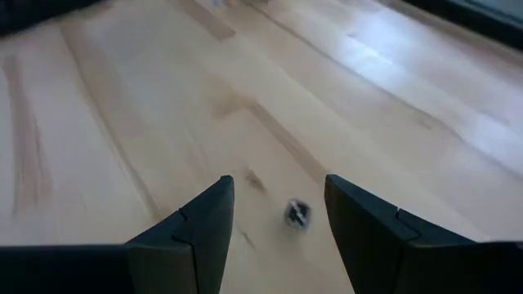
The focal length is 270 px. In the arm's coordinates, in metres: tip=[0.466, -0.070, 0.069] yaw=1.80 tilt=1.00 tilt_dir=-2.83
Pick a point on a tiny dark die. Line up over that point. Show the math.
Tiny dark die: at (297, 213)
Going straight down, the gripper lands at: (291, 244)
Error right in the picture: about 0.005 m
Error up in the picture: about 0.018 m
Picture right, in the arm's axes = (cos(yaw), sin(yaw)) = (cos(1.80), sin(1.80)) = (-0.227, 0.974)
Picture up, in the arm's axes = (-sin(yaw), cos(yaw)) = (-0.974, -0.227)
Move = error right * picture right + error up * picture up = 0.005 * (-0.227, 0.974) + 0.018 * (-0.974, -0.227) = (-0.019, 0.001) m
New position = tip + move = (0.466, -0.070) + (-0.019, 0.001) = (0.447, -0.069) m
Length of the move = sqrt((-0.019)^2 + 0.001^2) = 0.019 m
Lined up before the move (within 0.02 m)? 0.019 < 0.02, so yes
